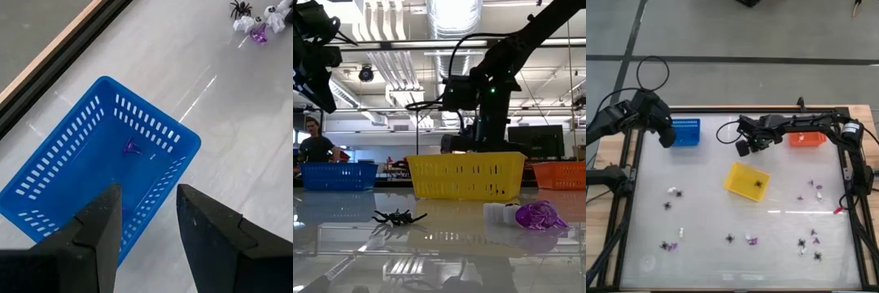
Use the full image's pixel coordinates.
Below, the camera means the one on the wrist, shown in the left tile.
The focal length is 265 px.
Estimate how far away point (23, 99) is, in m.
0.290
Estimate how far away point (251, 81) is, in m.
0.313
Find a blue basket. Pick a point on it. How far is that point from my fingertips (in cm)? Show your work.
Where the fingertips would meet: at (150, 195), depth ≈ 11.0 cm
Blue basket: at (99, 163), depth ≈ 28.3 cm
Forward = object depth − fingertip depth = 28.3 − 11.0 = 17.3 cm
Right of the fingertips ≈ -3.8 cm
Down from the fingertips ≈ -0.4 cm
Total distance = √(forward² + right² + down²) = √(17.3² + (-3.8)² + (-0.4)²) = 17.7 cm
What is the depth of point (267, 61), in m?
0.320
